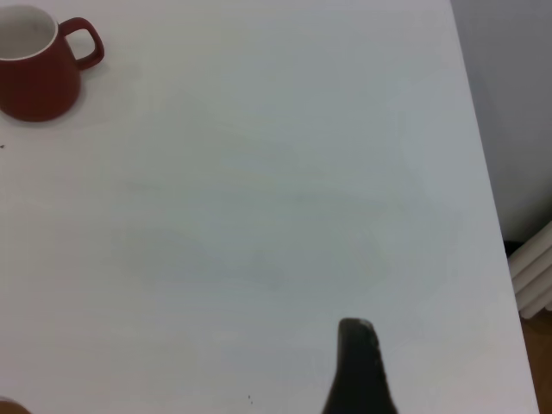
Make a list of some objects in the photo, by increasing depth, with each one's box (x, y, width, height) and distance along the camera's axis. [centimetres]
1. red mug: [0, 5, 104, 117]; 50.4 cm
2. white radiator: [508, 222, 44, 96]; 129.7 cm

